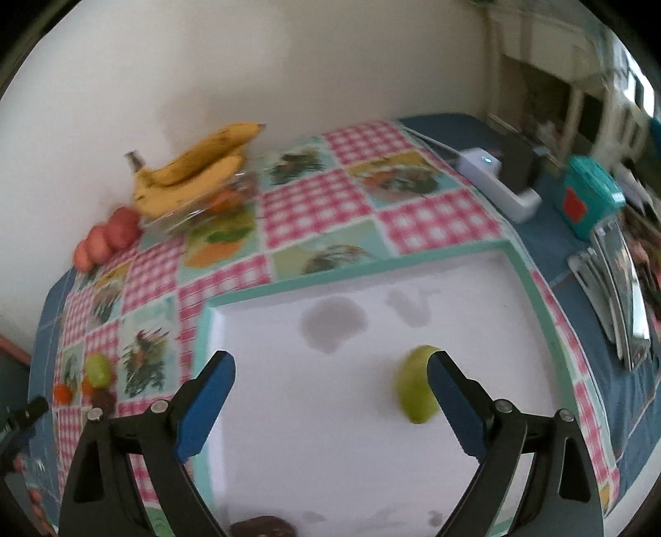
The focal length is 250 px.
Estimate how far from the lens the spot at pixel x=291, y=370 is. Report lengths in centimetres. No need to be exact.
Approximately 20 cm.
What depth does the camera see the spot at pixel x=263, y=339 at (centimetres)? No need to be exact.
I'd say 22 cm.
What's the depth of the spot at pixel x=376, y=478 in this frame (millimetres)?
The spot at pixel x=376, y=478 sits about 140 mm away.
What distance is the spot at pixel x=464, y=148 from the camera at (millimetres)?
319 mm, roughly.
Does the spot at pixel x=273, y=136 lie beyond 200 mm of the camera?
Yes.
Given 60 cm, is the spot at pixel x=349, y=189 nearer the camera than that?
Yes.
